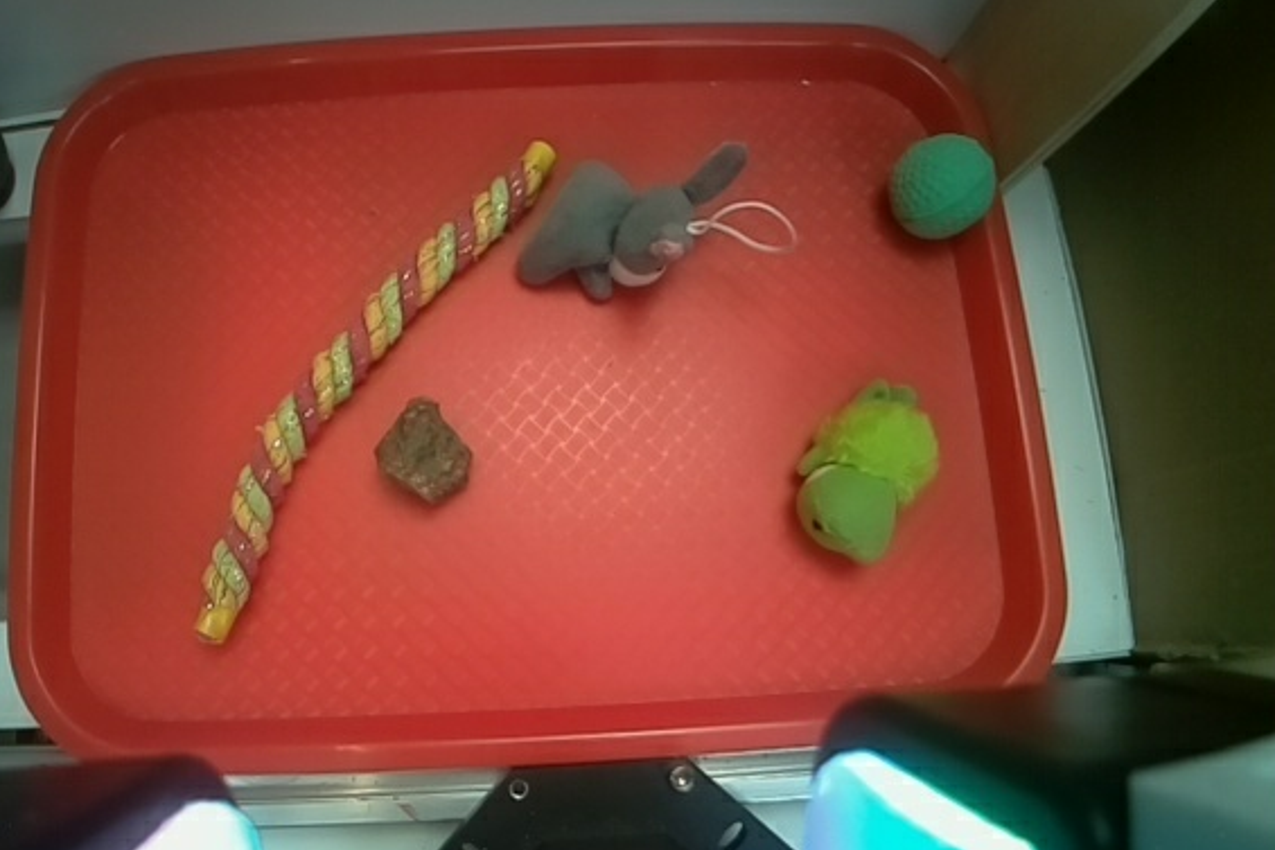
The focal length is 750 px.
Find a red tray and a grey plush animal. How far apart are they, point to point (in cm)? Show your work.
Red tray: pixel (601, 607), depth ≈ 29.0 cm
Grey plush animal: pixel (619, 231), depth ≈ 27.9 cm
Difference across the image ≈ 14.3 cm
Depth difference = 29.0 − 27.9 = 1.1 cm
Straight-line distance = √(difference across the image² + depth difference²) = √(14.3² + 1.1²) = 14.3 cm
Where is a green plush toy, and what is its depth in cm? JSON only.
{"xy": [865, 476], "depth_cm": 27.3}
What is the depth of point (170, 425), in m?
0.297
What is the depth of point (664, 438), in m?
0.300
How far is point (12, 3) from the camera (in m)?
0.270
